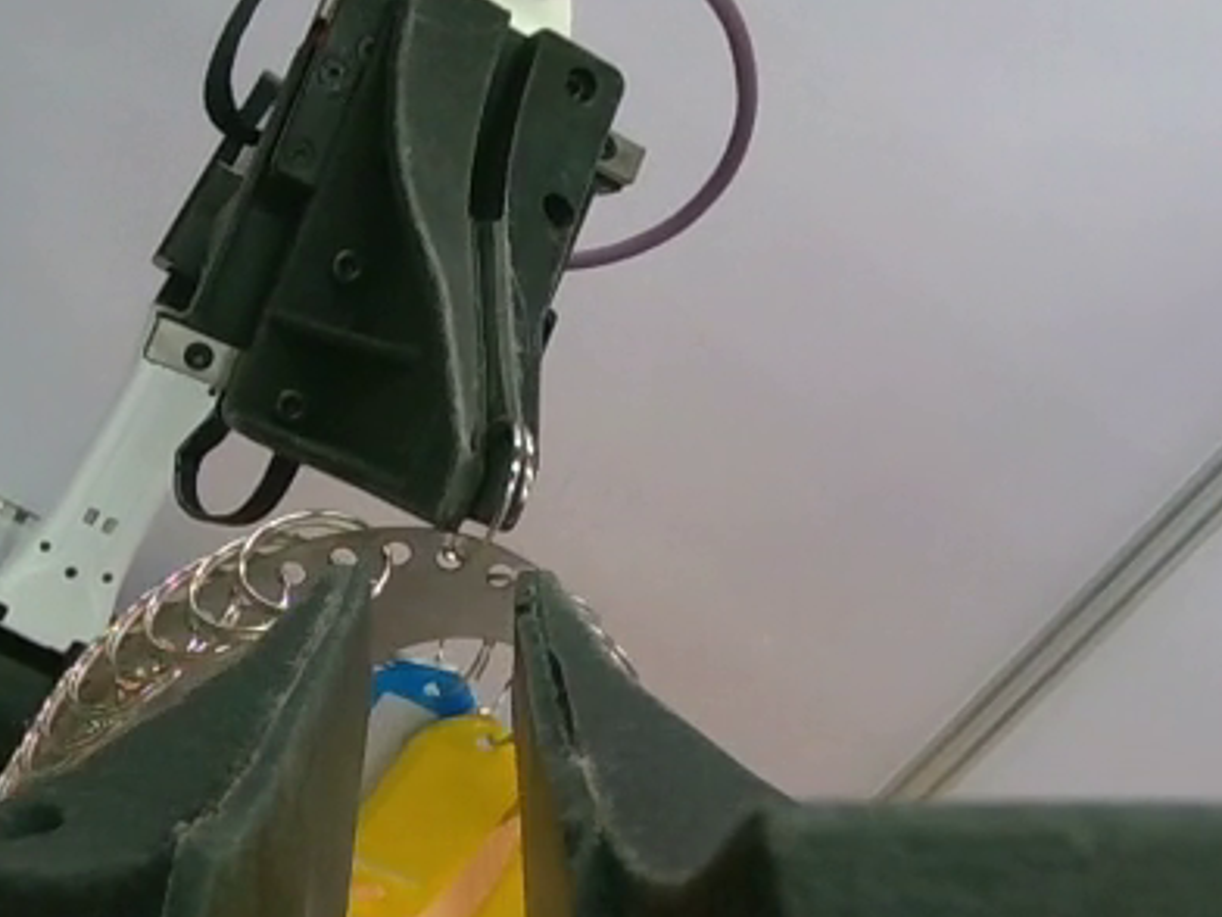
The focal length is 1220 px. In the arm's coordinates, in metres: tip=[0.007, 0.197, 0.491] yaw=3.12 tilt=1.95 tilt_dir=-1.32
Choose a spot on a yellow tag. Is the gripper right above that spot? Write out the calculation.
Yellow tag: at (444, 790)
Spot straight below the gripper: below the picture
Gap right in the picture: about 0.027 m
Gap up in the picture: about 0.023 m
Picture right, in the arm's axes = (cos(yaw), sin(yaw)) = (cos(3.12), sin(3.12)) = (-1.000, 0.022)
Picture up, in the arm's axes = (-sin(yaw), cos(yaw)) = (-0.022, -1.000)
Move = gap right * picture right + gap up * picture up = 0.027 * (-1.000, 0.022) + 0.023 * (-0.022, -1.000) = (-0.028, -0.022) m
Target = tip + move = (0.007, 0.197) + (-0.028, -0.022) = (-0.021, 0.175) m
Distance to move = sqrt((-0.028)^2 + (-0.022)^2) = 0.036 m
Lined up (within 0.02 m)? 0.036 >= 0.02, so no
